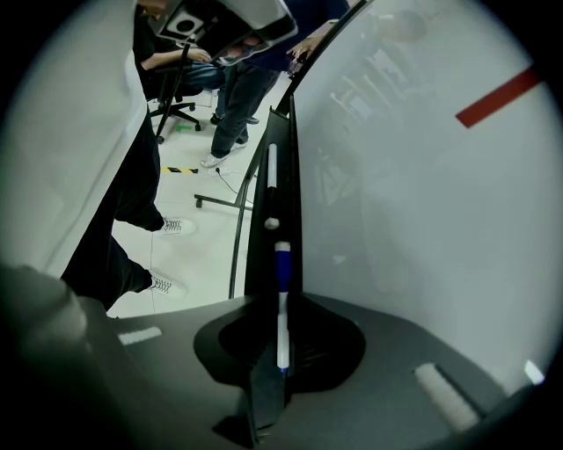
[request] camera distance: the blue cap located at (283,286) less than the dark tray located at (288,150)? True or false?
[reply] True
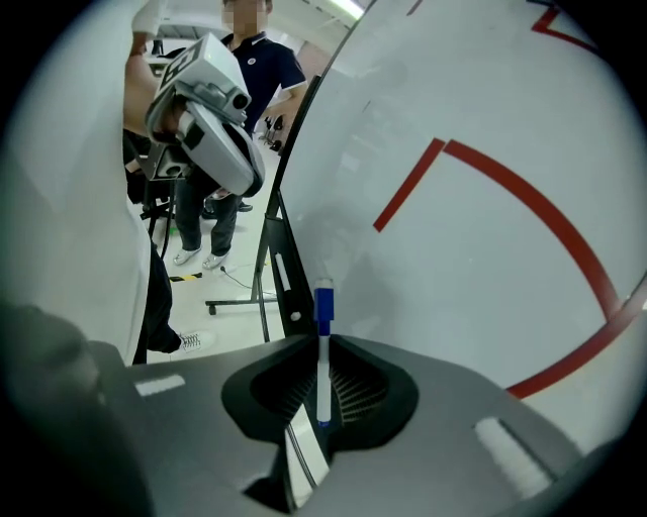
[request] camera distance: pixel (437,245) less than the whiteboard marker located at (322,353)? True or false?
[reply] True
